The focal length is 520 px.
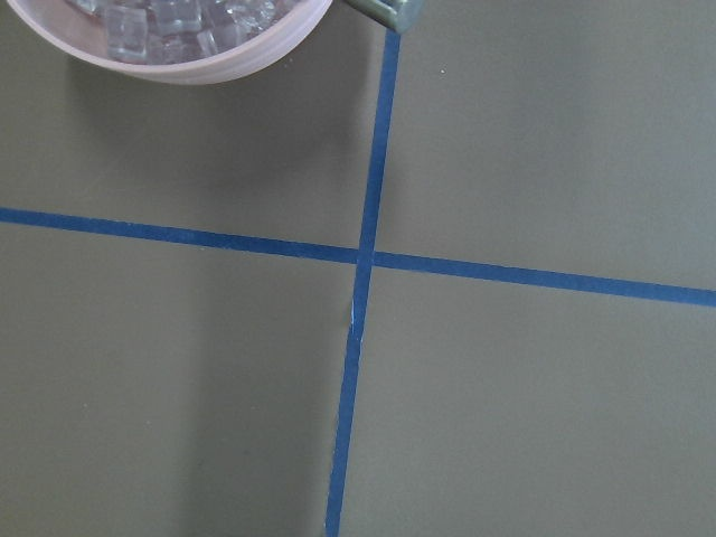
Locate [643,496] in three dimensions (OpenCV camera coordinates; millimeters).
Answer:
(182, 147, 329)

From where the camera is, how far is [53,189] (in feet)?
1.164

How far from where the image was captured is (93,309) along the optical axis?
354 millimetres

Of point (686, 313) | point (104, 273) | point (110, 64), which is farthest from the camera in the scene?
point (104, 273)

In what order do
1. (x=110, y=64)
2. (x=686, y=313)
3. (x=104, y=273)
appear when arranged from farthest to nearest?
1. (x=104, y=273)
2. (x=686, y=313)
3. (x=110, y=64)

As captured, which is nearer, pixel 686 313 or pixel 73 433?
pixel 686 313

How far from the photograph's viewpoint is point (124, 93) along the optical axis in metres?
0.350

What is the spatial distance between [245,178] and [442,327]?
16.3 cm

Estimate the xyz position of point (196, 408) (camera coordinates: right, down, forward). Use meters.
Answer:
(-0.110, 0.096, 0.349)

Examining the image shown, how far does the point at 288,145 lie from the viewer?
1.124 feet

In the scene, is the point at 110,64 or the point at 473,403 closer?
the point at 110,64

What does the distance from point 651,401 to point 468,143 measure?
20.1cm

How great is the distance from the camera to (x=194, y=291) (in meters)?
0.348

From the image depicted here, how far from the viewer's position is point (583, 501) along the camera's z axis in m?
0.332

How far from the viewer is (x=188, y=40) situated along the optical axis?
0.973ft

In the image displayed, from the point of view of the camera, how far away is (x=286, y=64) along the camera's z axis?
1.122 ft

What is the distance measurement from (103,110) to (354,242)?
7.62 inches

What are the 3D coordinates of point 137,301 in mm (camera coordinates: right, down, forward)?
(-151, 24, 351)

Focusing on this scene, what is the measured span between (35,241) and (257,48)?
0.725 feet

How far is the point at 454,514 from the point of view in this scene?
1.108 ft

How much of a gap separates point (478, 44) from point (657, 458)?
288 millimetres

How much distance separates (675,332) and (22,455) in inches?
17.50
